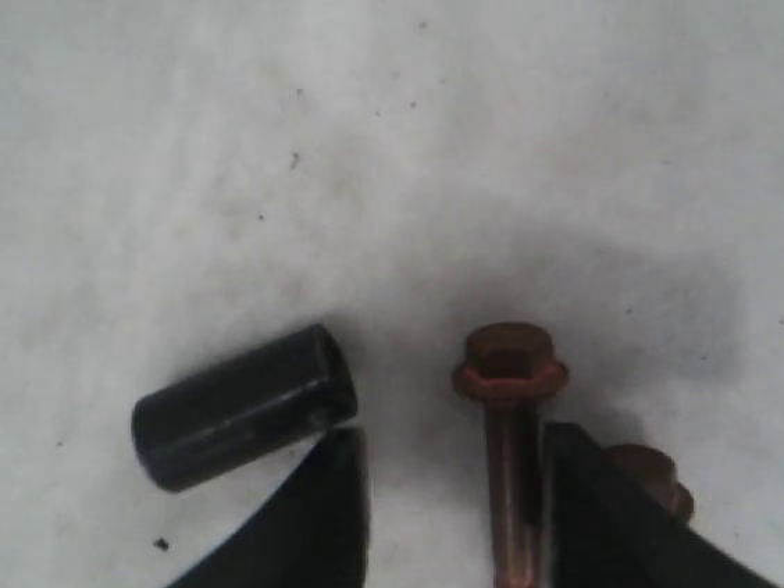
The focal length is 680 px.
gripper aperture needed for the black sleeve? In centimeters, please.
about 1.6 cm
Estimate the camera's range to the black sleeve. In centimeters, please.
about 11.0 cm
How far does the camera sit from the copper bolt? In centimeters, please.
about 11.8 cm
